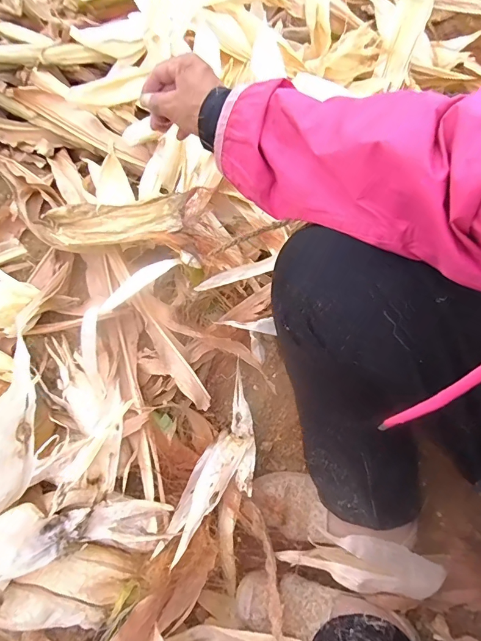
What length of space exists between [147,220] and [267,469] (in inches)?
17.12

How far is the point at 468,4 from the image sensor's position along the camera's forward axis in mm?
770

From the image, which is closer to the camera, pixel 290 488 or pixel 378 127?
pixel 378 127

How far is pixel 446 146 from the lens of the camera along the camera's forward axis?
0.25m

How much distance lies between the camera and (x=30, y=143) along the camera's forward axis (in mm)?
810

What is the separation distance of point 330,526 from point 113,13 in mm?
1114

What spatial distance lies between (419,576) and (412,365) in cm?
33.2

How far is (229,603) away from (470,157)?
1.899 ft

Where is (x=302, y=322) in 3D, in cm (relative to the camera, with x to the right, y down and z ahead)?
(5.3, 0.1, 33.1)

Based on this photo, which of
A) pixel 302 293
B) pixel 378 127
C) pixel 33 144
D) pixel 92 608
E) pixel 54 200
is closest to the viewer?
pixel 378 127

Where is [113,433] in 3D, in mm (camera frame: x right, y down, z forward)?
(-182, 162, 559)

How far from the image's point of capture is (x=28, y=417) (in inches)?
11.19

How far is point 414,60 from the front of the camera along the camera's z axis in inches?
32.49

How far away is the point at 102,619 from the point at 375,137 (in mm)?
626

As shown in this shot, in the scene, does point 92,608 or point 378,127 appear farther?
point 92,608

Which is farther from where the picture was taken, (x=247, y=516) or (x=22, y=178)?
(x=22, y=178)

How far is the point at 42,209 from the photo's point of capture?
73.3 centimetres

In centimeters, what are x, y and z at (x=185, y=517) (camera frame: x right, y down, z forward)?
(-7.3, 26.3, 52.0)

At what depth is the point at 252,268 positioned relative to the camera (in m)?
0.57

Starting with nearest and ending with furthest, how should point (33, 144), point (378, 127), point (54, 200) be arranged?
point (378, 127)
point (54, 200)
point (33, 144)

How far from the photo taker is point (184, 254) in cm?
51.5

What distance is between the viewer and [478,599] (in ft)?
1.70

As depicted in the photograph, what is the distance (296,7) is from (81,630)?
1.08 m
